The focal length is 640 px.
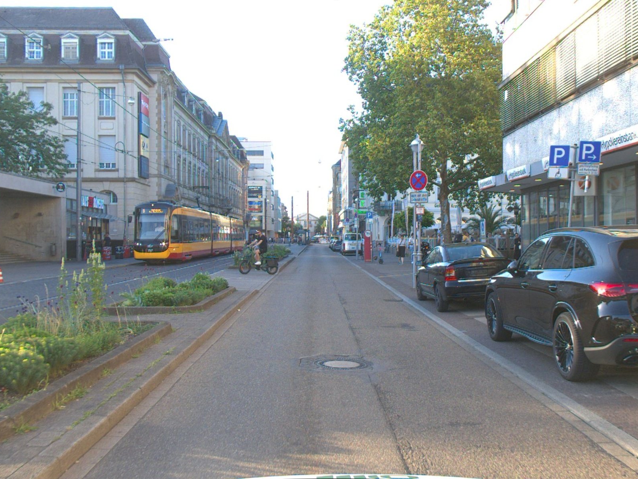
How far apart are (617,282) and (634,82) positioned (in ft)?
30.6

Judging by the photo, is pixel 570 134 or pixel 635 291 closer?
pixel 635 291

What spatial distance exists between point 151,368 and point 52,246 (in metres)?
38.0

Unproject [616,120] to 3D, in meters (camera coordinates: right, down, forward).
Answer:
(6.91, -2.64, 14.81)

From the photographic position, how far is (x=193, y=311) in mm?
12267

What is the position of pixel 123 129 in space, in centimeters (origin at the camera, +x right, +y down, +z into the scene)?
(-1888, -1012, 6268)

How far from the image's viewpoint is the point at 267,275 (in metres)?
27.0

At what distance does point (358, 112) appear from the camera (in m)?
42.4

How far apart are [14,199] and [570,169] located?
126 feet

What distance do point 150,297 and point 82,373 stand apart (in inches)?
243

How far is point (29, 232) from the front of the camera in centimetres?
4215

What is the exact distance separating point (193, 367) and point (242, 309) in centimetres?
624

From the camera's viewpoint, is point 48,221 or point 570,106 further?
point 48,221

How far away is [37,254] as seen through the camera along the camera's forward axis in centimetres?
4219

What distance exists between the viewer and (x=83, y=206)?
1791 inches

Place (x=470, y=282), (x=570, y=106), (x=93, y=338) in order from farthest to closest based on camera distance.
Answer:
(x=570, y=106), (x=470, y=282), (x=93, y=338)

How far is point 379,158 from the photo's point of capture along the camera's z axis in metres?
36.9

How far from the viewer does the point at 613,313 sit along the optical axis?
6.35 meters

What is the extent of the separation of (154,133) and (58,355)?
6488 centimetres

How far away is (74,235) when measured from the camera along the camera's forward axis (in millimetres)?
43047

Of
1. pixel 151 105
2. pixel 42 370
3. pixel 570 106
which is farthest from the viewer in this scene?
pixel 151 105

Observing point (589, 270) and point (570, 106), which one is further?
point (570, 106)

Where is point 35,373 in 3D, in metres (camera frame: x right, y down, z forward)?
(-2.45, 1.10, 5.63)
